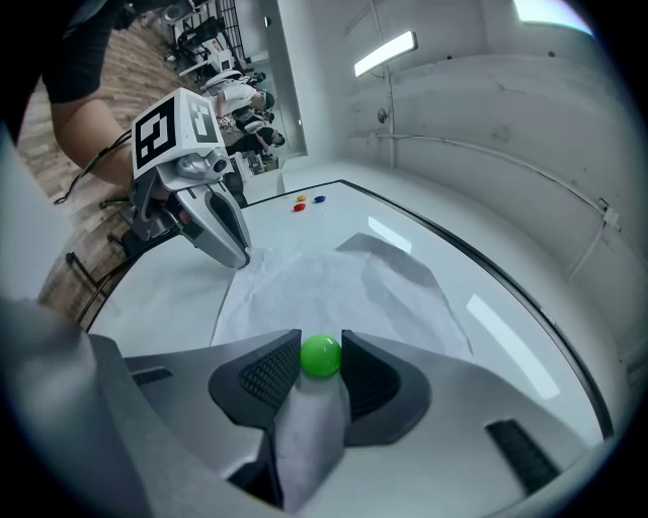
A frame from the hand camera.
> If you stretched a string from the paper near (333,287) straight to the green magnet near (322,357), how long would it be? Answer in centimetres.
About 6.6 cm apart.
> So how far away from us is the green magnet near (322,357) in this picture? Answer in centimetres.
10.2 cm or so.
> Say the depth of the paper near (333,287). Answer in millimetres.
Roughly 150 mm.
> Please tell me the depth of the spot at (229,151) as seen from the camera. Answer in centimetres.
Depth: 250.6 cm.
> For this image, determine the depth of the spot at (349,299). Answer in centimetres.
Close to 13.8 cm.
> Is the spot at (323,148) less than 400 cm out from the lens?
Yes
